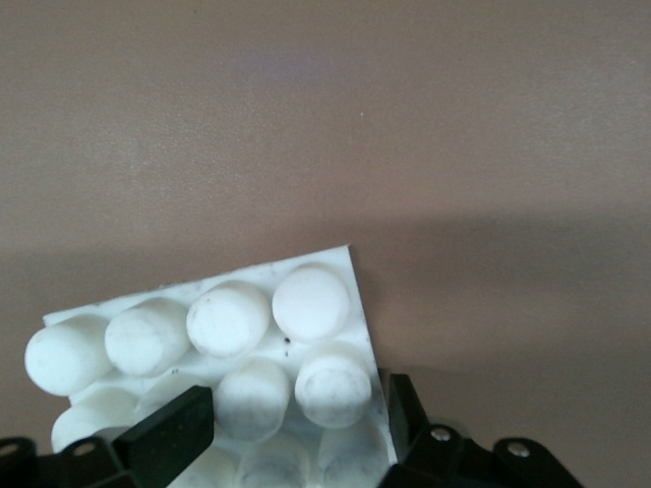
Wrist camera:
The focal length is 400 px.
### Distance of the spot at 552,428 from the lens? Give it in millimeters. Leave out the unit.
156

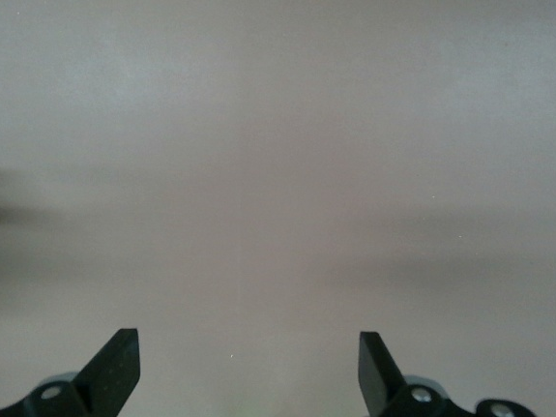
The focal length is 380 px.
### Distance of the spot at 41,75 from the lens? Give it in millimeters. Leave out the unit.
553

